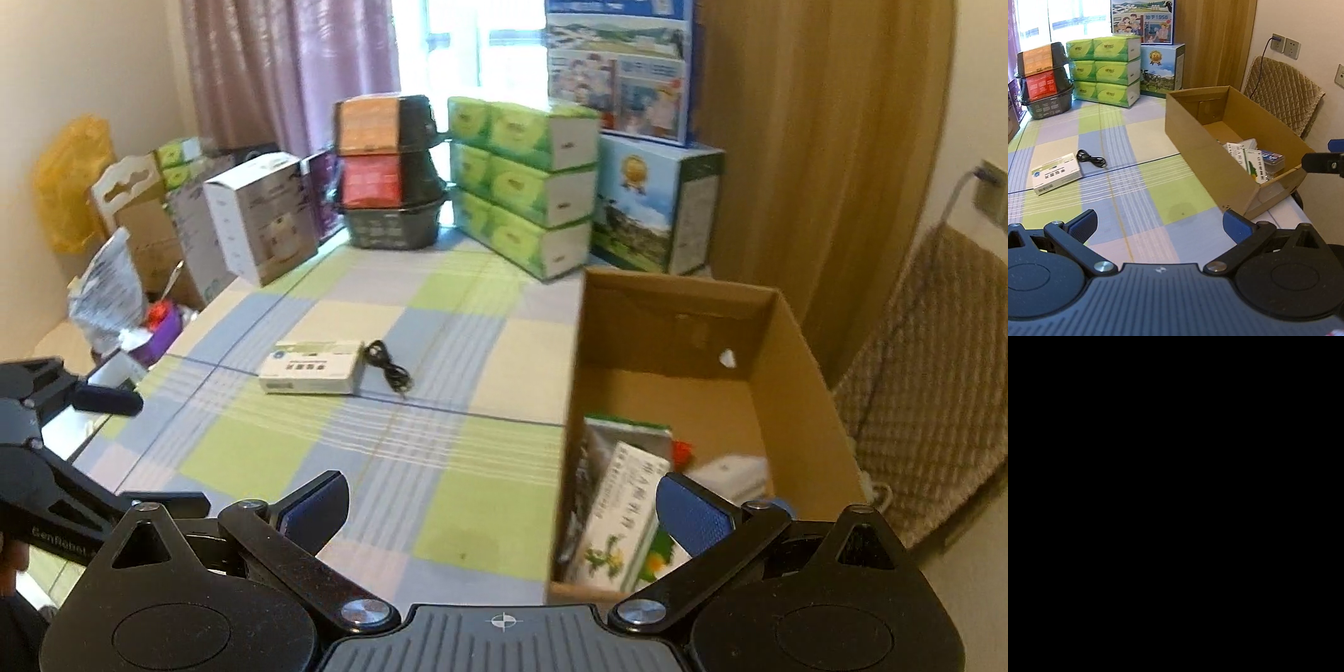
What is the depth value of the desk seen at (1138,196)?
39.4cm
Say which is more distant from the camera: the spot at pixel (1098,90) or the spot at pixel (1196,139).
the spot at pixel (1098,90)
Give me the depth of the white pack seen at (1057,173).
37.8cm
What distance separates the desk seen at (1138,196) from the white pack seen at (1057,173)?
19.5cm
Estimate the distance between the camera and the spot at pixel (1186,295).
4.8cm
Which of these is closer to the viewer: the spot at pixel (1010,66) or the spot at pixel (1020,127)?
the spot at pixel (1020,127)
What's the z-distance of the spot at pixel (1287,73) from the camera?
70.2cm
